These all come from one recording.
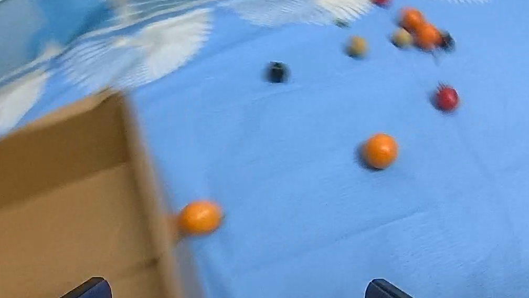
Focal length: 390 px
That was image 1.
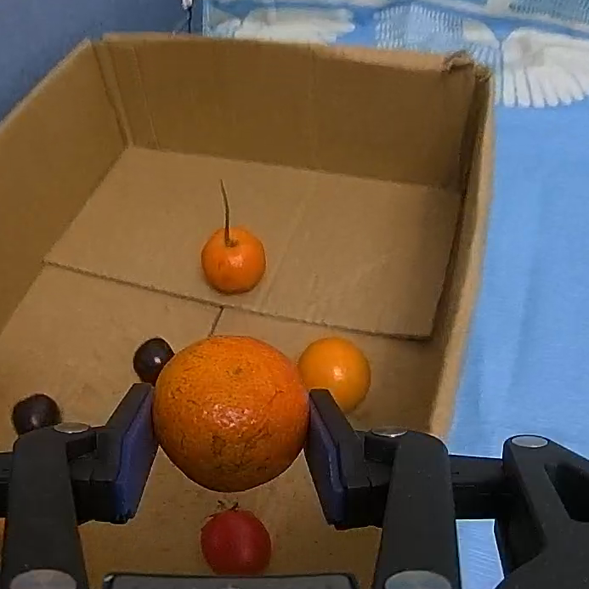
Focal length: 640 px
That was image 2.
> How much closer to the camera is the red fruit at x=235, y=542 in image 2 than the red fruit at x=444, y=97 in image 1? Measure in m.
0.169m
